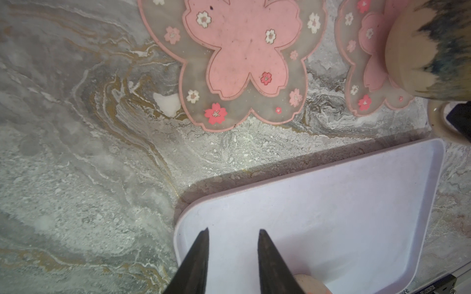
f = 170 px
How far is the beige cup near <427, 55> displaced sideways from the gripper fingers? right: 0.158 m
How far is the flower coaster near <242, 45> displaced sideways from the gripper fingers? right: 0.010 m
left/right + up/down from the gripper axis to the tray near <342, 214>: right: 0.148 m, down: 0.091 m
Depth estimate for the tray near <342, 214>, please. 0.221 m
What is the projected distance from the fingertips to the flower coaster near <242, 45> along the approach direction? 0.095 m
